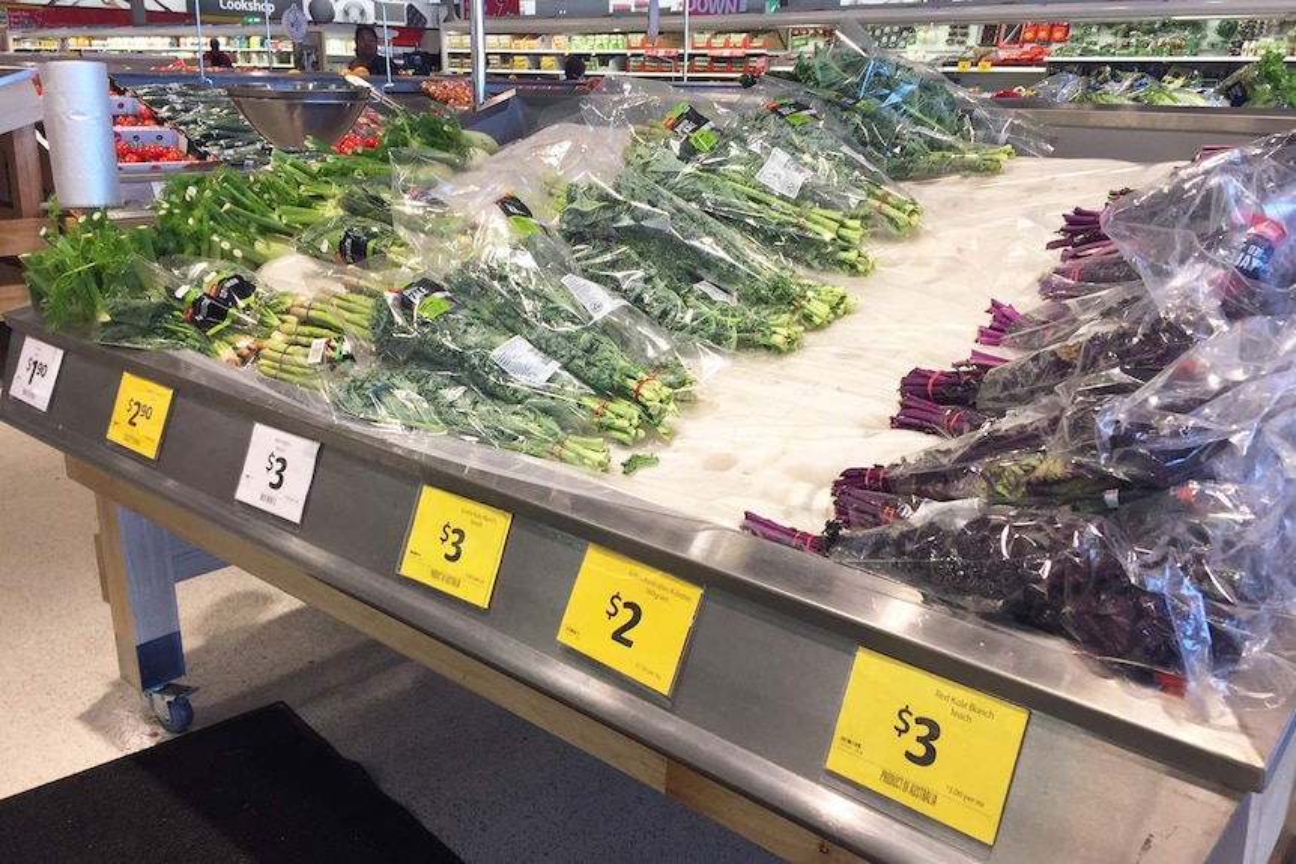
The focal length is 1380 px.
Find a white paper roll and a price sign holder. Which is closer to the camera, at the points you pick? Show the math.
White paper roll: pixel (80, 134), depth ≈ 252.5 cm
Price sign holder: pixel (928, 744), depth ≈ 121.7 cm
Compare the depths: 121.7 < 252.5
Closer: price sign holder
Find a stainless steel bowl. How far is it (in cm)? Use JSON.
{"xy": [299, 108], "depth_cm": 348.4}
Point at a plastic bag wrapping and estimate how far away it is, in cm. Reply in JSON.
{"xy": [1042, 582], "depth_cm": 123.5}
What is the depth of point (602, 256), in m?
1.931
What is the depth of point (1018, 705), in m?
1.188
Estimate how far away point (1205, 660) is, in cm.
118.0
